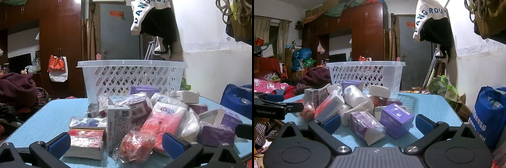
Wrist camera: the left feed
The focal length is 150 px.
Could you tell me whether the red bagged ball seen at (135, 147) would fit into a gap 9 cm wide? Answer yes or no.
Yes.
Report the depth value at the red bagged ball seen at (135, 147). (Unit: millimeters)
168 mm.
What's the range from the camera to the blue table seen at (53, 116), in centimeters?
33.9 cm.
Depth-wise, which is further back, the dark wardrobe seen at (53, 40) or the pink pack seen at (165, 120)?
The dark wardrobe.
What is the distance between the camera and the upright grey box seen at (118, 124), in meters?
0.196 m.
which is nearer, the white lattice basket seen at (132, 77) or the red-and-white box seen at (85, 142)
The red-and-white box.
